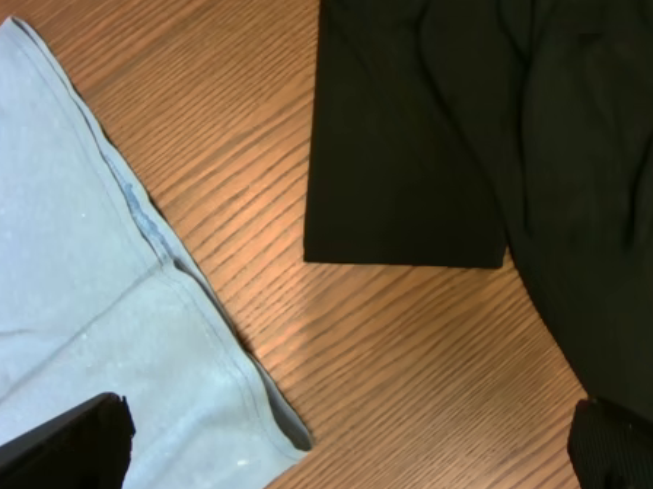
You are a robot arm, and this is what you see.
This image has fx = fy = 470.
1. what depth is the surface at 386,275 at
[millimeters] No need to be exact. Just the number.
316
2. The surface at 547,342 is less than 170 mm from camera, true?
no
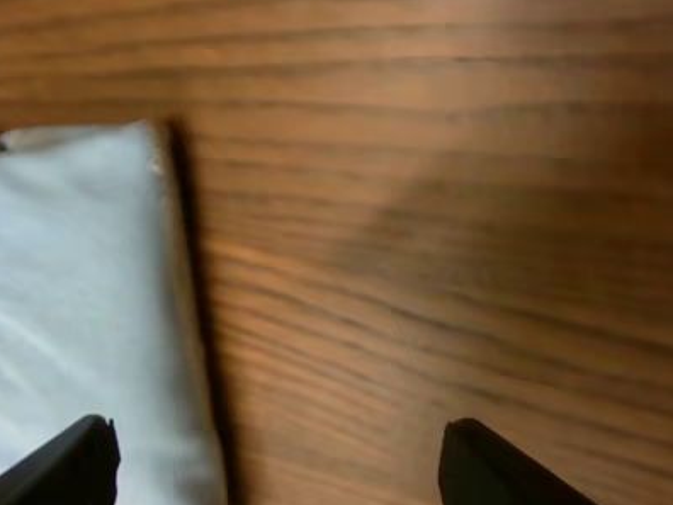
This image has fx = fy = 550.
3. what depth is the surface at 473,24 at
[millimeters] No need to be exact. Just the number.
130
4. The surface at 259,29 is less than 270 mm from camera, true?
yes
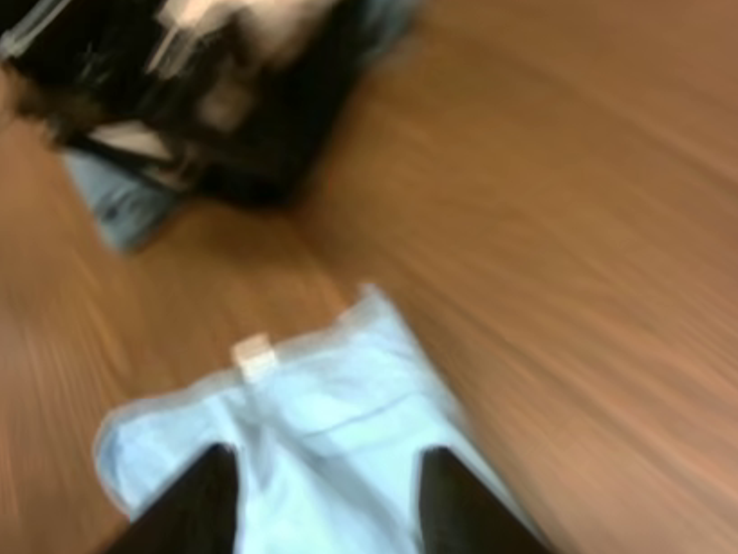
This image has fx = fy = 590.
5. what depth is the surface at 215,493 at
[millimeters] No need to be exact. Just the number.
76
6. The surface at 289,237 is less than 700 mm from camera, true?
yes
